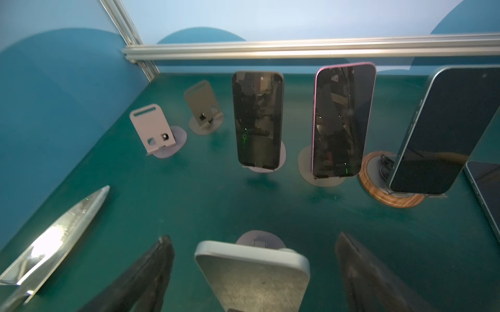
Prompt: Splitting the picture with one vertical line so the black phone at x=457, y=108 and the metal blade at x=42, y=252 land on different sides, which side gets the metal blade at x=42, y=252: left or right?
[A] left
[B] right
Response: [A] left

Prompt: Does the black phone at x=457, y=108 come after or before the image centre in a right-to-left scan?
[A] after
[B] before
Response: [B] before

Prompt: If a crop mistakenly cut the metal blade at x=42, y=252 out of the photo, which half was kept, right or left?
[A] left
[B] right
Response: [B] right

